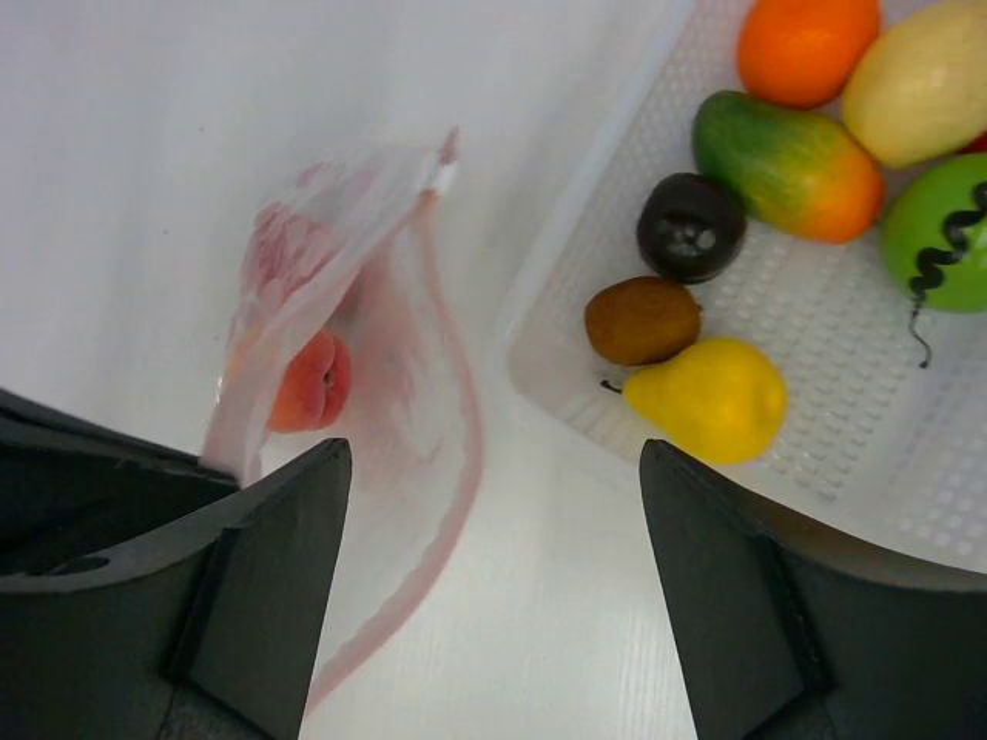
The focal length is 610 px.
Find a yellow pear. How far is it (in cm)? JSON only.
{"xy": [717, 396], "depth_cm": 32.3}
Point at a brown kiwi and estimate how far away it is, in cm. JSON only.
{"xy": [642, 319], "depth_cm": 35.0}
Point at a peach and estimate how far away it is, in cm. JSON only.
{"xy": [313, 392], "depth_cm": 38.7}
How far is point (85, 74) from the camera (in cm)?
54.0
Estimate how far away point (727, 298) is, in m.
0.394
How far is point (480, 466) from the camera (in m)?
0.425
